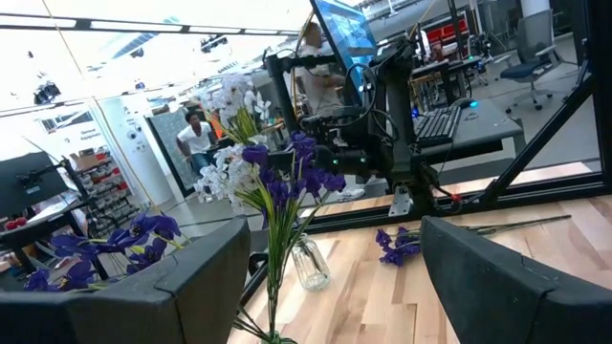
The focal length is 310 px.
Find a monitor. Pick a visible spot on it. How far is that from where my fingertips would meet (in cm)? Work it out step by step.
Where the fingertips would meet: at (337, 228), depth ~ 11.0 cm
Monitor: at (24, 191), depth ~ 252.3 cm
Ahead = object depth - fingertip depth = 252.3 - 11.0 = 241.3 cm
Right of the fingertips ~ -235.2 cm
Down from the fingertips ~ 11.9 cm
Total distance = sqrt(ahead**2 + right**2 + down**2) = sqrt(241.3**2 + (-235.2)**2 + 11.9**2) = 337.2 cm
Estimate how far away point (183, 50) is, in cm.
495.6
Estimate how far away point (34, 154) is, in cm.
260.2
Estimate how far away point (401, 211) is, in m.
0.765
